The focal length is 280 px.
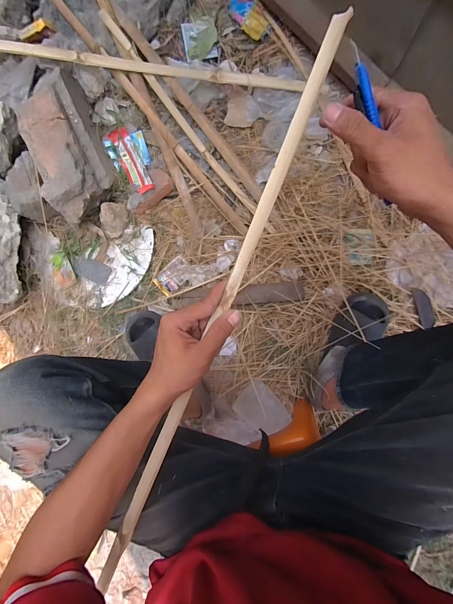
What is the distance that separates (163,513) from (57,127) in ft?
2.713

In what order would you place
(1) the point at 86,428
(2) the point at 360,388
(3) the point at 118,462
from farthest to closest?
1. (2) the point at 360,388
2. (1) the point at 86,428
3. (3) the point at 118,462

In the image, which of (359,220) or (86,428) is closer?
(86,428)

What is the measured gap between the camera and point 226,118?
786 mm

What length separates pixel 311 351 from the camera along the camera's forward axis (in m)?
0.766

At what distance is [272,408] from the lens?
0.755 m

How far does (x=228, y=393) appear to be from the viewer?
79.4 centimetres

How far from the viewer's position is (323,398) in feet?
2.228

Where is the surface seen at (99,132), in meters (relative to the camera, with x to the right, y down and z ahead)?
(-0.349, -0.466, 0.779)

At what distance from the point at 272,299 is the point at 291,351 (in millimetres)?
147

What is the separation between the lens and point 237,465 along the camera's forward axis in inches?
18.44

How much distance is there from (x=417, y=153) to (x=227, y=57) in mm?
825

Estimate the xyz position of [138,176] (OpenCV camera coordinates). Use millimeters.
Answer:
(-241, -344, 776)

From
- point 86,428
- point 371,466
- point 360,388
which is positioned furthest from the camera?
point 360,388

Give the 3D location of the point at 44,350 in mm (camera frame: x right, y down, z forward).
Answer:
(-544, 143, 846)

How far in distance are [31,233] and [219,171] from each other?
58.1cm

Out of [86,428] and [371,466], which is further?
[371,466]

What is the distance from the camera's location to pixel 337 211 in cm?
75.0

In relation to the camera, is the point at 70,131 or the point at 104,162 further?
the point at 104,162

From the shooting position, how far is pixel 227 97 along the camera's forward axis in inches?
31.66

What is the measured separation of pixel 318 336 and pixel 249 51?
32.04 inches

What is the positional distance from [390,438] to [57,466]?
1.404 ft

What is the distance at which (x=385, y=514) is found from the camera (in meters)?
0.392
